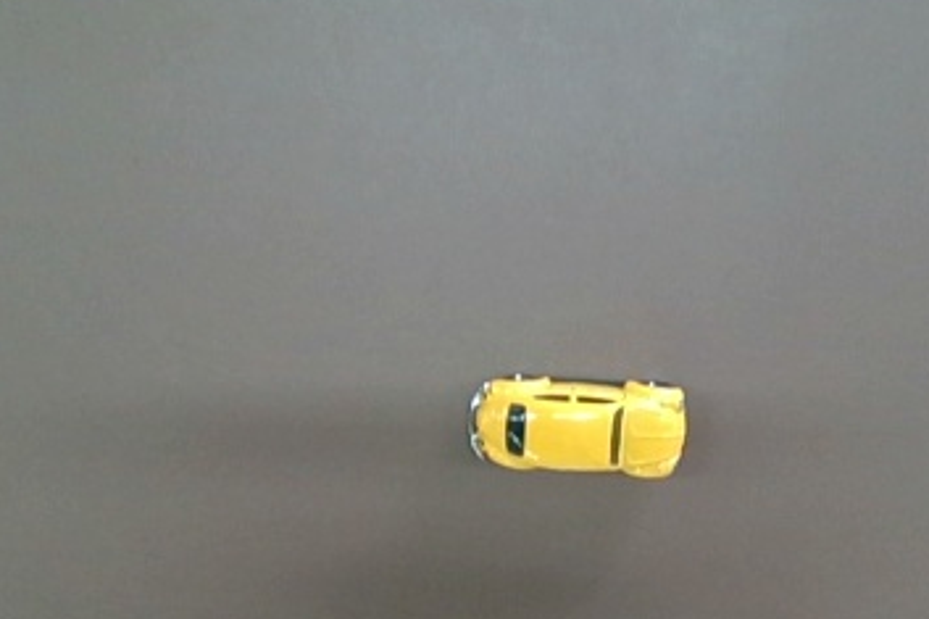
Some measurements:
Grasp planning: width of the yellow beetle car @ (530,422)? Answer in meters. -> 0.05 m
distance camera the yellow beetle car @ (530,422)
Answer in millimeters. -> 503 mm
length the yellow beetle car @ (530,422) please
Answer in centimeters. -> 11 cm
